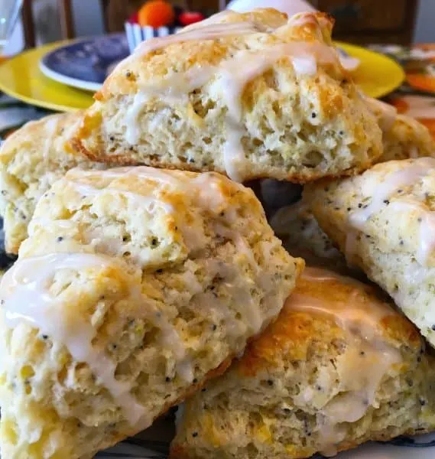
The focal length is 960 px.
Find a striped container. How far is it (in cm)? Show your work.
Location: (145, 33)
Endpoints: (127, 36), (182, 27)
Size in the image = sqrt((182 - 127)^2 + (36 - 27)^2) = 56 px
True size: about 5.6 cm
Distance = focal length * true size / size in the image = 960 * 5.6 / 56 = 96.0 cm
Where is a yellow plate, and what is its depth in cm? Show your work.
Location: (374, 71)
Endpoints: (335, 41), (396, 88)
Size in the image = sqrt((396 - 335)^2 + (88 - 41)^2) = 77 px
True size: about 7.3 cm
Distance = focal length * true size / size in the image = 960 * 7.3 / 77 = 91.0 cm
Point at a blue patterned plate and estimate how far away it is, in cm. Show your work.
Location: (85, 60)
Endpoints: (43, 73), (128, 47)
Size in the image = sqrt((128 - 43)^2 + (73 - 47)^2) = 89 px
True size: about 8.5 cm
Distance = focal length * true size / size in the image = 960 * 8.5 / 89 = 91.7 cm
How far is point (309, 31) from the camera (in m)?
0.613
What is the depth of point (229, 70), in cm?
59.3
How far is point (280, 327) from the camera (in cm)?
56.2
